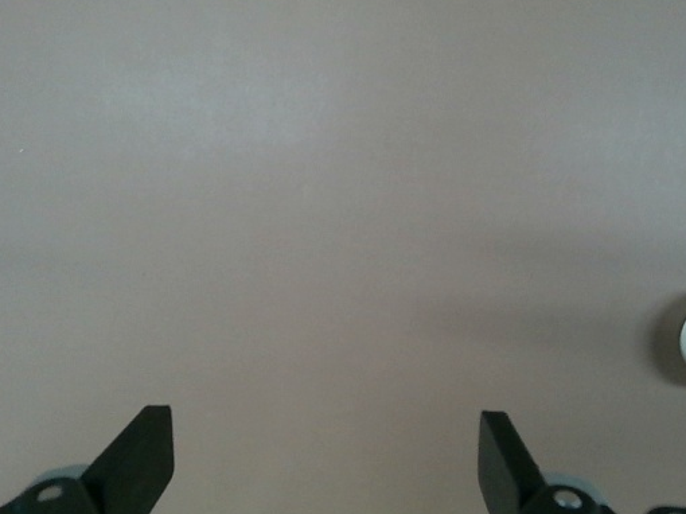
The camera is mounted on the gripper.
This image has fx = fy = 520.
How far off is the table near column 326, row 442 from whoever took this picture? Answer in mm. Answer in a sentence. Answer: The table near column 326, row 442 lies at roughly 663 mm from the camera.
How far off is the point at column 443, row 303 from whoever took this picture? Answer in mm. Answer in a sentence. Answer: From the lens, the point at column 443, row 303 is about 622 mm away.
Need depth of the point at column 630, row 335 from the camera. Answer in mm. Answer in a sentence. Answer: In camera coordinates, the point at column 630, row 335 has a depth of 610 mm.
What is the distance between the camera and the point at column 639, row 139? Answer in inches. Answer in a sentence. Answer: Measured from the camera, the point at column 639, row 139 is 22.6 in away.
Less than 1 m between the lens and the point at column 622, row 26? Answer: yep
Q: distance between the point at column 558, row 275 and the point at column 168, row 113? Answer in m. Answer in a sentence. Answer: The segment joining the point at column 558, row 275 and the point at column 168, row 113 has a length of 0.496 m.
